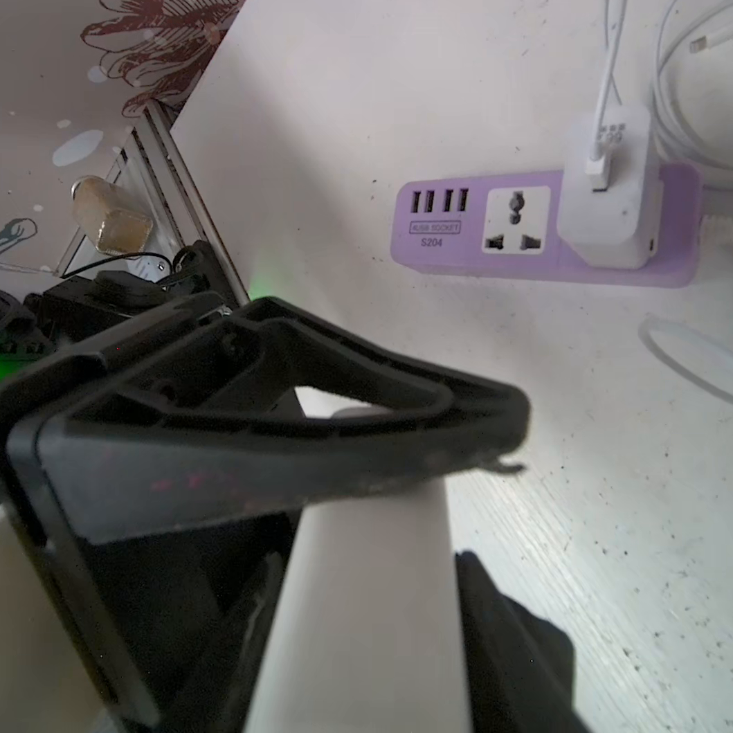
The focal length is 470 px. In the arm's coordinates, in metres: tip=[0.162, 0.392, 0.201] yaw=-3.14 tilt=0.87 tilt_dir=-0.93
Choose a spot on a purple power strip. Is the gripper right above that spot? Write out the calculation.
Purple power strip: at (543, 225)
Spot straight below the gripper: (572, 470)
Gap right in the image ≈ 0.003 m
Gap up in the image ≈ 0.117 m
Image right, in the arm's axes = (cos(yaw), sin(yaw)) = (cos(-3.14), sin(-3.14)) = (-1.000, -0.002)
Image up, in the arm's axes = (-sin(yaw), cos(yaw)) = (0.002, -1.000)
Move = gap right × image right + gap up × image up = 0.003 × (-1.000, -0.002) + 0.117 × (0.002, -1.000) = (-0.003, -0.117) m
New position = tip + move = (0.162, 0.392) + (-0.003, -0.117) = (0.159, 0.275) m
Length of the move = √((-0.003)² + (-0.117)²) = 0.117 m
Lined up (within 0.02 m)? 0.117 ≥ 0.02, so no
